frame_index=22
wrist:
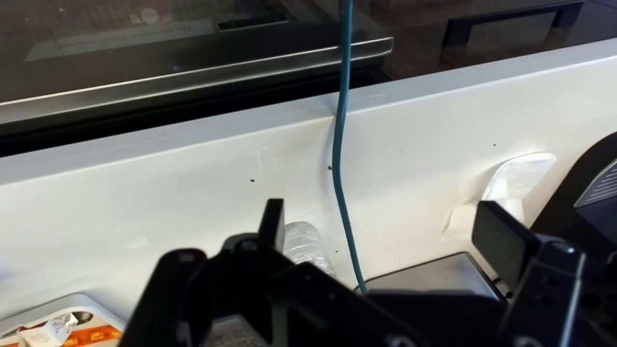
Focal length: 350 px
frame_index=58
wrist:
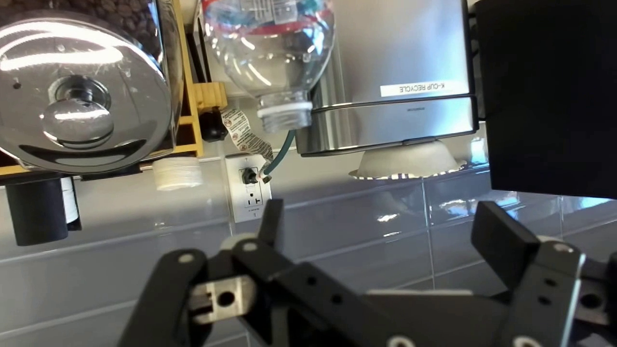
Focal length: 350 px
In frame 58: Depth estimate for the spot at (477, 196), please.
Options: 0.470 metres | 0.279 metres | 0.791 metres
0.791 metres
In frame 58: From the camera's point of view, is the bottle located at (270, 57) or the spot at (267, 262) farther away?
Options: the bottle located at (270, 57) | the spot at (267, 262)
the bottle located at (270, 57)
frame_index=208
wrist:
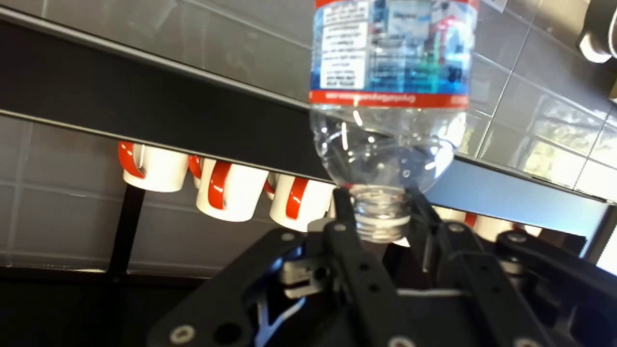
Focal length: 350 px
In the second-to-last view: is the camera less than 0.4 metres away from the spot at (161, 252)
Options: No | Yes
No
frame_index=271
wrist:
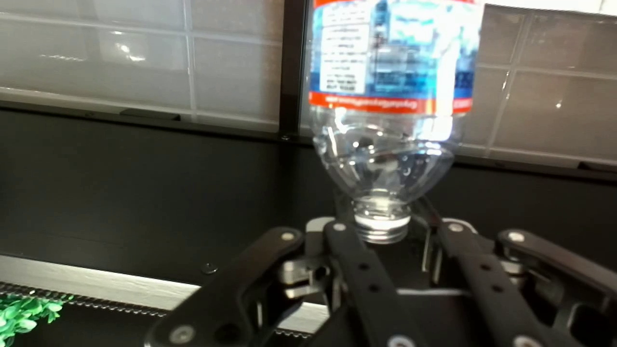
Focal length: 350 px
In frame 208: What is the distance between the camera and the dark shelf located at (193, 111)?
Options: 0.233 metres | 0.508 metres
0.233 metres
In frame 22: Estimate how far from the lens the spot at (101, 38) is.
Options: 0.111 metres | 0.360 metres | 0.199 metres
0.360 metres
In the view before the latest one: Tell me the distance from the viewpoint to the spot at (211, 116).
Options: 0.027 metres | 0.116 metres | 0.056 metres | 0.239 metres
0.239 metres
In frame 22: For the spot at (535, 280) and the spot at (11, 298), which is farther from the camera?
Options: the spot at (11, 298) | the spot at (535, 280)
the spot at (11, 298)
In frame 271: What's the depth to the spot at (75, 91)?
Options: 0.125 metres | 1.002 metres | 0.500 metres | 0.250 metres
0.500 metres
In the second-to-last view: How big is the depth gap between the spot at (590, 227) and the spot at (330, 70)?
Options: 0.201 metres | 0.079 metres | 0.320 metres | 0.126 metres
0.320 metres
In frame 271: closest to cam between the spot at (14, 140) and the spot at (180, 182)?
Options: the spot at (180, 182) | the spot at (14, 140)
the spot at (180, 182)
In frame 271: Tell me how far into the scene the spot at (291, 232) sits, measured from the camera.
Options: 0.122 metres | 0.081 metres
0.122 metres
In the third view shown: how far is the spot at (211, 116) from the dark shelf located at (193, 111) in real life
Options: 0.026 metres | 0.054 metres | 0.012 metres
0.012 metres
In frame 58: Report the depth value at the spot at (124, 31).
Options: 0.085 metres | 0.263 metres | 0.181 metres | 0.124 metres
0.263 metres
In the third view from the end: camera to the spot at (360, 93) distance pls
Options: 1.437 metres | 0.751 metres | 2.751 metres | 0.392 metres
0.392 metres
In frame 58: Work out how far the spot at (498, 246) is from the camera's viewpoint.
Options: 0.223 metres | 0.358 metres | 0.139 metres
0.139 metres
